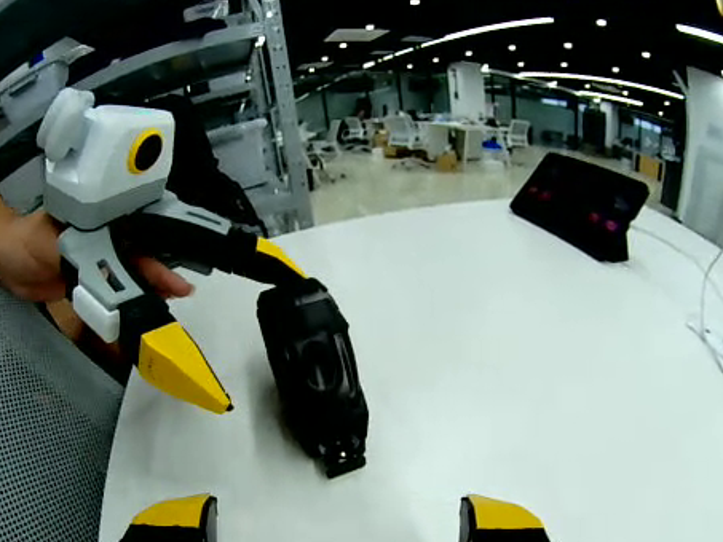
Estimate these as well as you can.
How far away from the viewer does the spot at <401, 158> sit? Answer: Approx. 4477 millimetres.
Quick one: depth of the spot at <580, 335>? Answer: Approx. 252 millimetres.
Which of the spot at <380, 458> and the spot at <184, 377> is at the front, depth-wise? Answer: The spot at <184, 377>.
